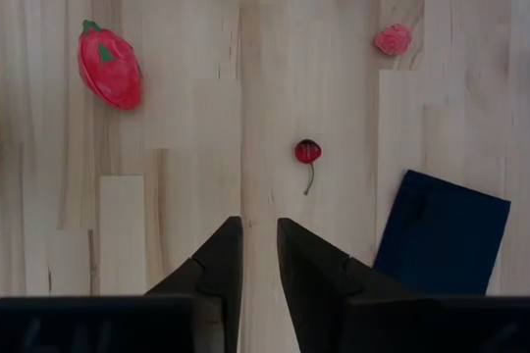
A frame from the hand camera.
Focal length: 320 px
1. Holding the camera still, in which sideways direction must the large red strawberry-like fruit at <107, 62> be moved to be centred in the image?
Right
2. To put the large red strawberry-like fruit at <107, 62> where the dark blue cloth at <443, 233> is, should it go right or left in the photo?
Right
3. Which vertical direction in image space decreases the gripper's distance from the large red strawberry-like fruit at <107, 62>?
Up
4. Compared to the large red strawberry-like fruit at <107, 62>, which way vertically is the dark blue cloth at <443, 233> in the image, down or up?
Down
